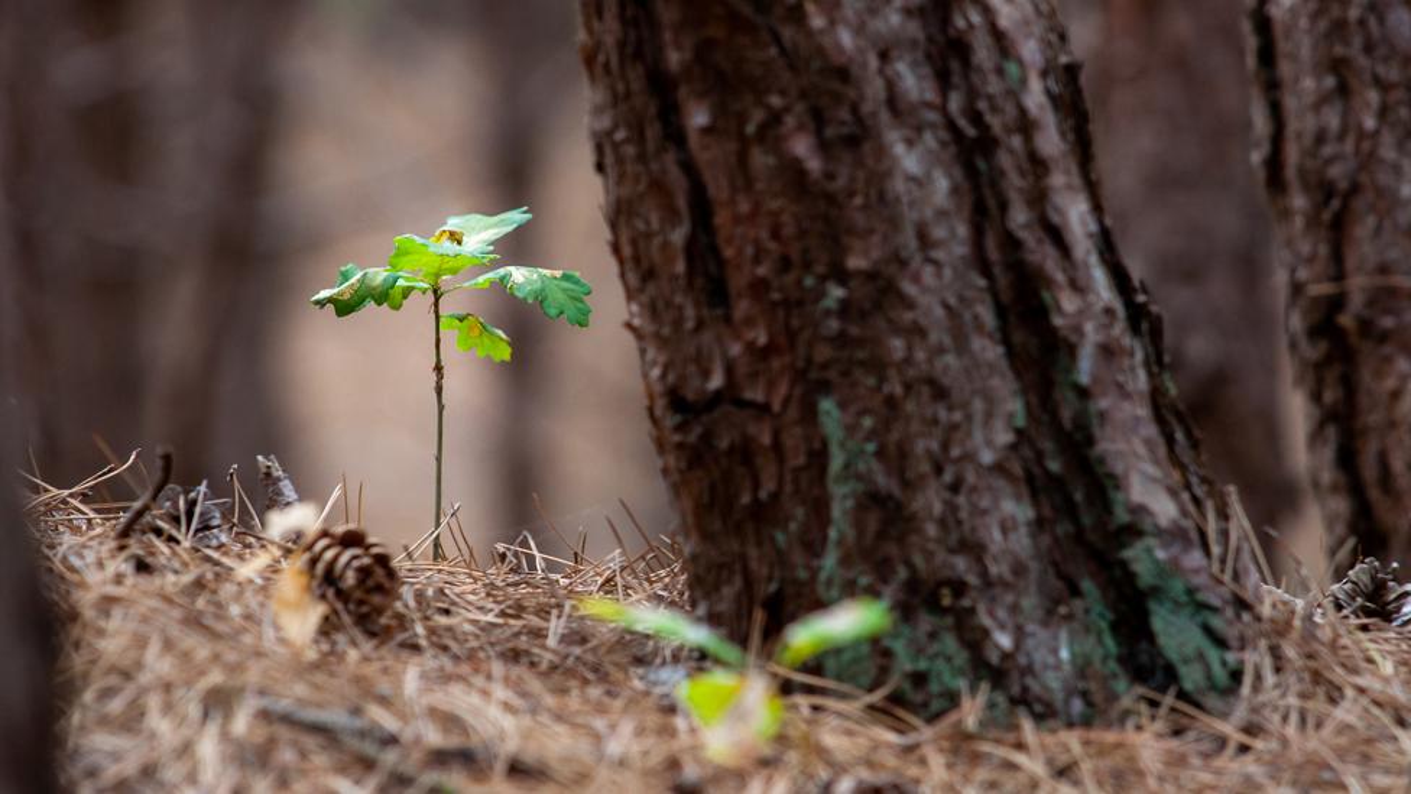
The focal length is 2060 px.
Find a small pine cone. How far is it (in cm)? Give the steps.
Pixel: (352, 574)
Endpoints: (320, 530), (380, 626)
Size in pixels = sqrt((380 - 320)^2 + (626 - 530)^2) = 113 px
Physical size: about 5.1 cm
Depth = focal length * physical size / size in pixels = 2060 * 5.1 / 113 = 93.0 cm
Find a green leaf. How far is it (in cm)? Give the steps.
Pixel: (664, 626)
Endpoints: (580, 599), (743, 652)
Size in pixels = sqrt((743 - 580)^2 + (652 - 599)^2) = 171 px
Physical size: about 6.7 cm
Depth = focal length * physical size / size in pixels = 2060 * 6.7 / 171 = 80.7 cm
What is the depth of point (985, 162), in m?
0.889
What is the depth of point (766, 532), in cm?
89.7
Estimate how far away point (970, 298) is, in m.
0.884
